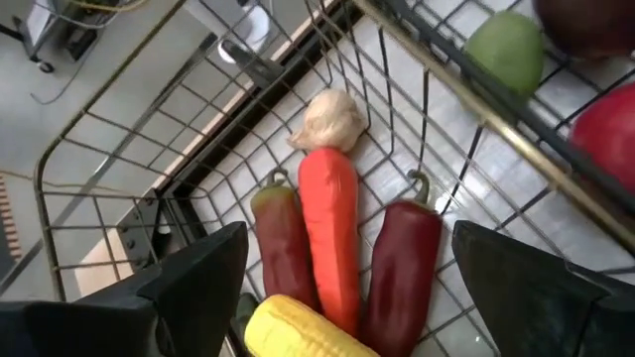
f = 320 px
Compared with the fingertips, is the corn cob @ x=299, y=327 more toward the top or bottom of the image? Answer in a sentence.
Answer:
The corn cob @ x=299, y=327 is closer to the bottom edge than the fingertips.
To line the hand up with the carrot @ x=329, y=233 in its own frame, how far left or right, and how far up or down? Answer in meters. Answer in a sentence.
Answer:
The gripper should go 0.004 m to the left and 0.049 m down.
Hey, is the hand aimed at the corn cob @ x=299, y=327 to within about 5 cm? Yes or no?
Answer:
No.
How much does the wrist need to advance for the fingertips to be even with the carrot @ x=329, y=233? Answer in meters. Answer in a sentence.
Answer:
The forward offset of the carrot @ x=329, y=233 from the gripper's fingertips along the tool axis is 0.091 m.
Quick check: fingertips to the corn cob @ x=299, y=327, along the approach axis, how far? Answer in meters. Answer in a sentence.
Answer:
The approach depth from the fingertips to the corn cob @ x=299, y=327 is about 0.046 m.
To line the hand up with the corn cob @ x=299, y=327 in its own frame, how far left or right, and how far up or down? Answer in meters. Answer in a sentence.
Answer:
Move the gripper 0.023 m to the left and 0.085 m down.
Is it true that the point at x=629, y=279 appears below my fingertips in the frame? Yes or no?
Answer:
Yes.
